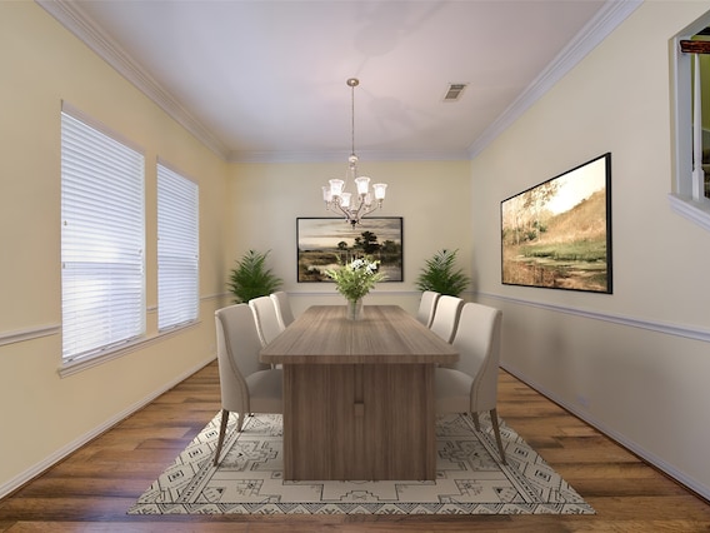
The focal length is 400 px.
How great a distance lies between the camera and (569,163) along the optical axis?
3390 mm

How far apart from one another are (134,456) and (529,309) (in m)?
3.64

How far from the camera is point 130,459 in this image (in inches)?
98.5

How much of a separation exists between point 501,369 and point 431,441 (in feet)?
9.69

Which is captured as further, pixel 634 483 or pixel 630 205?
pixel 630 205

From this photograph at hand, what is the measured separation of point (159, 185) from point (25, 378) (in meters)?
2.25

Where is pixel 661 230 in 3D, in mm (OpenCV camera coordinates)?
(1802, -209, 2418)

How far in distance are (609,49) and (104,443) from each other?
4445mm

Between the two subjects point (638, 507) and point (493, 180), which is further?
point (493, 180)

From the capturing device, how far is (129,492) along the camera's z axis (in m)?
2.15

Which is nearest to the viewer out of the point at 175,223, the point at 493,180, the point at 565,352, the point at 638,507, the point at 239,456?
the point at 638,507

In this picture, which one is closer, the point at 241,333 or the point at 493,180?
the point at 241,333

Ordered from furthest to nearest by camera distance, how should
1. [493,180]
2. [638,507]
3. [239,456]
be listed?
[493,180] → [239,456] → [638,507]

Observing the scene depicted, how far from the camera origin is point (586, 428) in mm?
3011

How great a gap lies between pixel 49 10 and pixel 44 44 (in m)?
0.22

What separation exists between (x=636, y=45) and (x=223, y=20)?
272 cm

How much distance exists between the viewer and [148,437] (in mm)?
2843

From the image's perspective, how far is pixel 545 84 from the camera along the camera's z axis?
3731 millimetres

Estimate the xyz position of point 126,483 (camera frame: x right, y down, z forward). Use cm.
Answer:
(-129, 122, 224)

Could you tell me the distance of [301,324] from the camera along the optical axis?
2998 millimetres

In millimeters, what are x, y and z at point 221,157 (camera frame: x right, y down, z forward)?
(-1911, -1566, 5709)

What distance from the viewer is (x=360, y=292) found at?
3196 mm

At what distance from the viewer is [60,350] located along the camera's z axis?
2519 millimetres
